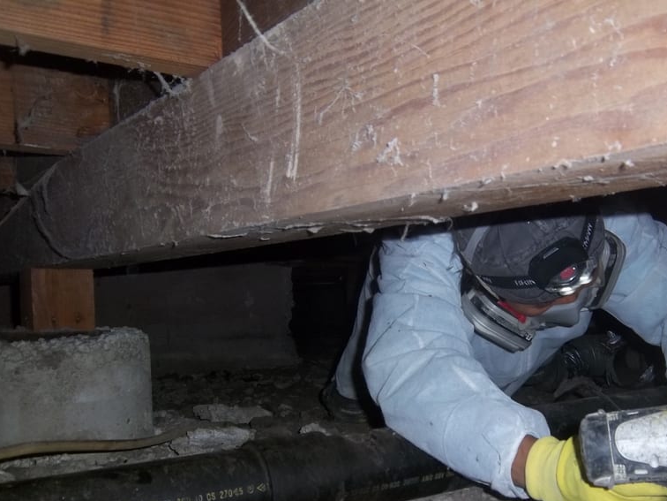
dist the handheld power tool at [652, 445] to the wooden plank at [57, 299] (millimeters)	811
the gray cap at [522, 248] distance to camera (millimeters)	874
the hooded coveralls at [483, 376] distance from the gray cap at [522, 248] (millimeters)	151
